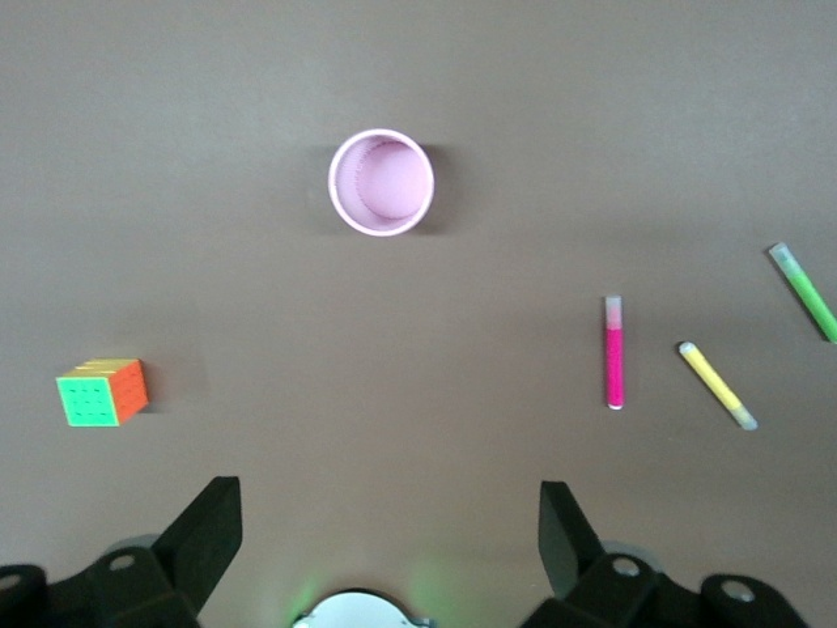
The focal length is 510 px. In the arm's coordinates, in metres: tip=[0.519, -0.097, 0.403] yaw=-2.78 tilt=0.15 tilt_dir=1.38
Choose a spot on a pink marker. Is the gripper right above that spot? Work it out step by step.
Pink marker: at (611, 301)
Going straight down, the gripper lands at: (443, 295)
Error right in the picture ≈ 0.180 m
Error up in the picture ≈ -0.006 m
Picture right, in the arm's axes = (cos(yaw), sin(yaw)) = (cos(-2.78), sin(-2.78)) = (-0.935, -0.354)
Picture up, in the arm's axes = (-sin(yaw), cos(yaw)) = (0.354, -0.935)
Move = error right * picture right + error up * picture up = 0.180 * (-0.935, -0.354) + (-0.006) * (0.354, -0.935) = (-0.170, -0.058) m
New position = tip + move = (0.519, -0.097) + (-0.170, -0.058) = (0.349, -0.155) m
Distance to move = sqrt((-0.170)^2 + (-0.058)^2) = 0.180 m
Lined up (within 0.02 m)? 0.180 >= 0.02, so no
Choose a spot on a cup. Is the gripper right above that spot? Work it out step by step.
Cup: at (382, 170)
Going straight down, the gripper lands at: (443, 295)
Error right in the picture ≈ -0.061 m
Error up in the picture ≈ 0.133 m
Picture right, in the arm's axes = (cos(yaw), sin(yaw)) = (cos(-2.78), sin(-2.78)) = (-0.935, -0.354)
Picture up, in the arm's axes = (-sin(yaw), cos(yaw)) = (0.354, -0.935)
Move = error right * picture right + error up * picture up = -0.061 * (-0.935, -0.354) + 0.133 * (0.354, -0.935) = (0.104, -0.103) m
New position = tip + move = (0.519, -0.097) + (0.104, -0.103) = (0.623, -0.200) m
Distance to move = sqrt(0.104^2 + (-0.103)^2) = 0.146 m
Lined up (within 0.02 m)? 0.146 >= 0.02, so no
